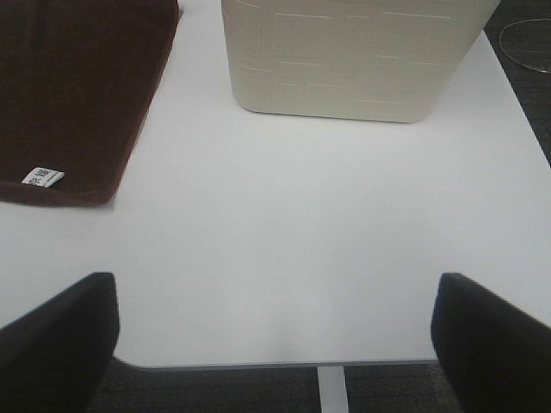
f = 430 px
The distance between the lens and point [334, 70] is 404 millimeters.
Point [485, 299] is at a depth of 100 millimeters.
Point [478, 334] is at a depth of 98 millimeters.
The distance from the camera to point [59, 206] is 397 millimeters.
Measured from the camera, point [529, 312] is 351 millimeters away.
